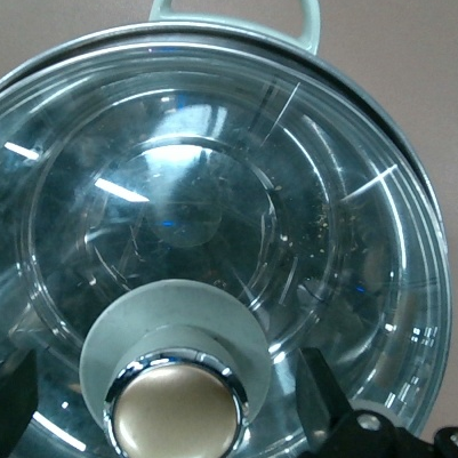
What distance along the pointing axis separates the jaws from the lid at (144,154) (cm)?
0.9 centimeters

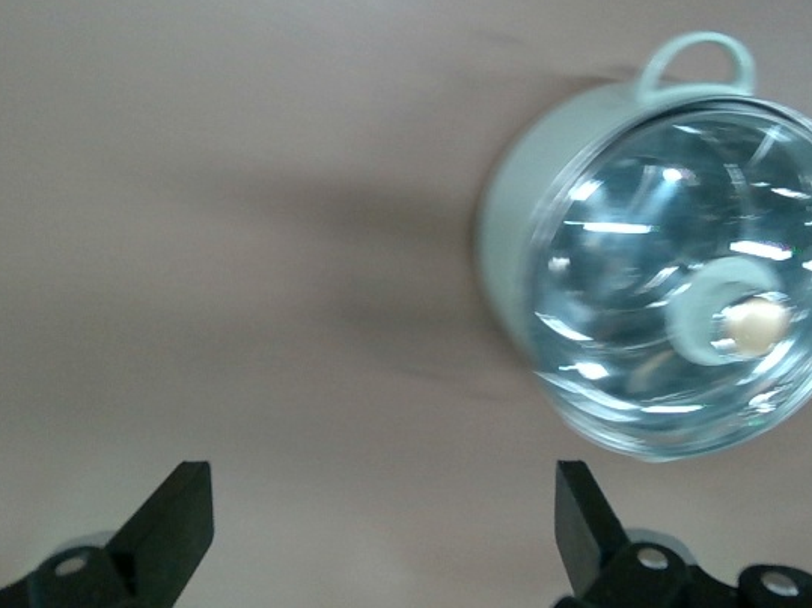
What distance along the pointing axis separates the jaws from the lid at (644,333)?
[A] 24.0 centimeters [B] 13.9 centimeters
[A] 24.0 centimeters

